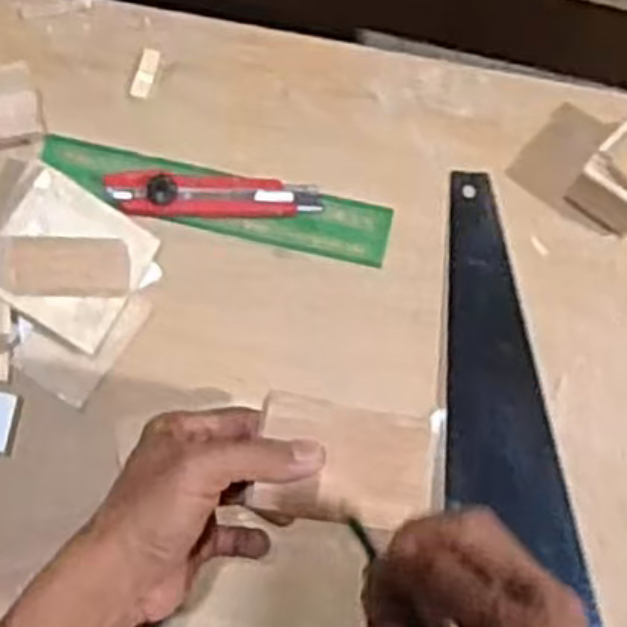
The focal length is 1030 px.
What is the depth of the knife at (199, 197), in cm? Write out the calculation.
Opposite edges: (103, 193), (322, 194)
Physical size parallel to the image plane ≈ 15.0 cm
Size in pixels = √((322 − 103)² + (194 − 193)²) = 219 px
Distance from the camera = focal length × physical size ÷ size in pixels = 1030 × 15.0 ÷ 219 = 70.5 cm
